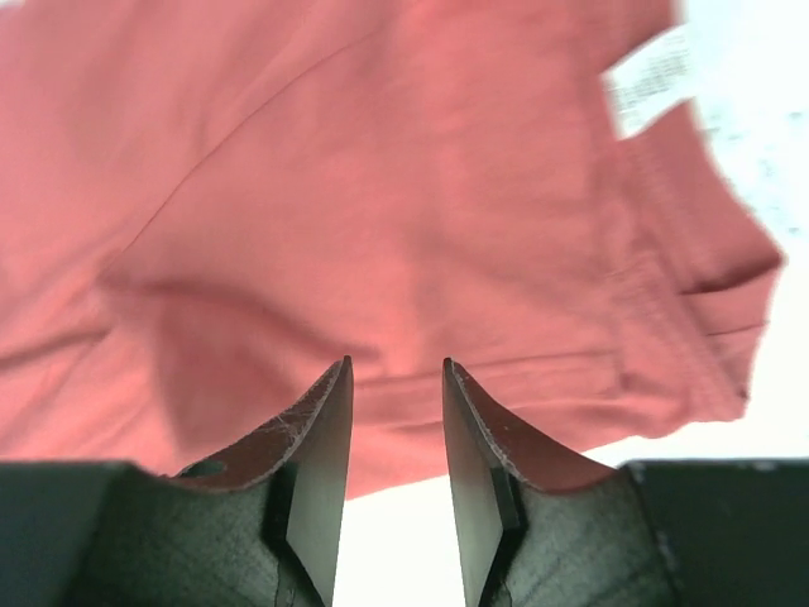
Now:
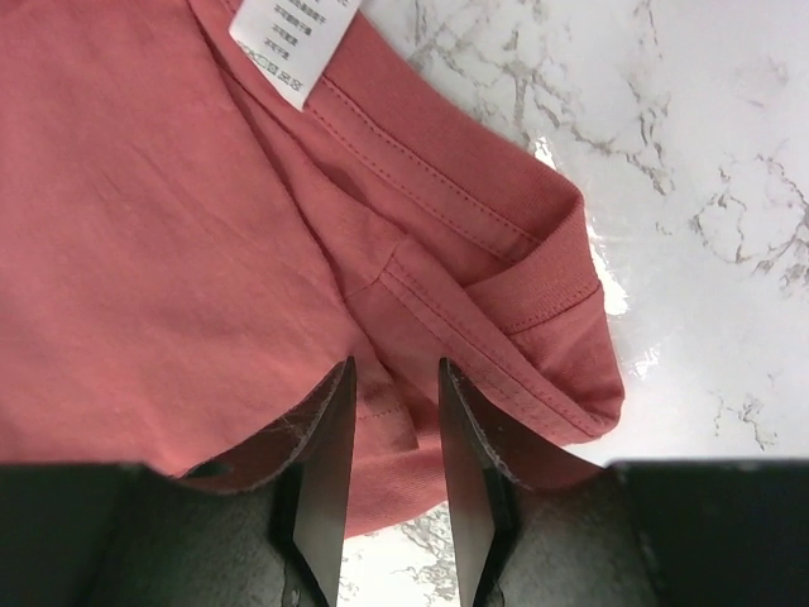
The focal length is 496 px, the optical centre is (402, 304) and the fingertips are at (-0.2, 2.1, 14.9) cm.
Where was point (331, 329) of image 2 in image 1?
[582, 296]
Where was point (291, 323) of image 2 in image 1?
[556, 284]
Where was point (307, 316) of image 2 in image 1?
[568, 282]
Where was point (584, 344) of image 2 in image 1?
[741, 355]
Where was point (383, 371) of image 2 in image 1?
[609, 338]
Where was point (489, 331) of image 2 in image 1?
[689, 330]
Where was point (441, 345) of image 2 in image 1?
[656, 330]
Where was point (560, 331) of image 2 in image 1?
[734, 341]
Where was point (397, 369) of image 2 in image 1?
[621, 340]
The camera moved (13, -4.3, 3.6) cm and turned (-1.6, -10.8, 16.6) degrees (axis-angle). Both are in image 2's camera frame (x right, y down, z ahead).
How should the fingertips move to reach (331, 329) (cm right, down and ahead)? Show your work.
Match in image 1: (582, 296)
Lens distortion: small
With the camera's turn undone = (582, 296) rotated by (1.6, 10.8, -16.6) degrees = (683, 211)
Disparity in x = 683 - 331 = 352 px
Pixels from centre = 683 - 402 = 281 px
Depth = (focal length · move right - pixels from centre · move ahead) / disparity = (496 · 13 - 281 · 3.6) / 352 = (6448 - 1011.6) / 352 = 5436.4 / 352 = 15.4 cm
Right of the camera = (x - centre x) · depth / focal length = (331 - 402) · 15.4 / 496 = -2.2 cm
Down from the camera = (y - centre y) · depth / focal length = (329 - 304) · 15.4 / 496 = 0.8 cm
From the fingertips = (right, down, depth) - fingertips = (-2.2, 0.8, 15.4) - (-0.2, 2.1, 14.9) = (-2.0, -1.3, 0.5) cm
Is that point where the fingertips would close? maybe
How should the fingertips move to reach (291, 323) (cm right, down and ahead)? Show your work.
Match in image 1: (556, 284)
Lens distortion: small
With the camera's turn undone = (556, 284) rotated by (1.6, 10.8, -16.6) degrees = (650, 207)
Disparity in x = 650 - 291 = 359 px
Pixels from centre = 650 - 402 = 248 px
Depth = (focal length · move right - pixels from centre · move ahead) / disparity = (496 · 13 - 248 · 3.6) / 359 = (6448 - 892.8) / 359 = 5555.2 / 359 = 15.5 cm
Right of the camera = (x - centre x) · depth / focal length = (291 - 402) · 15.5 / 496 = -3.5 cm
Down from the camera = (y - centre y) · depth / focal length = (323 - 304) · 15.5 / 496 = 0.6 cm
From the fingertips = (right, down, depth) - fingertips = (-3.5, 0.6, 15.5) - (-0.2, 2.1, 14.9) = (-3.3, -1.5, 0.6) cm
Is that point where the fingertips would close? no
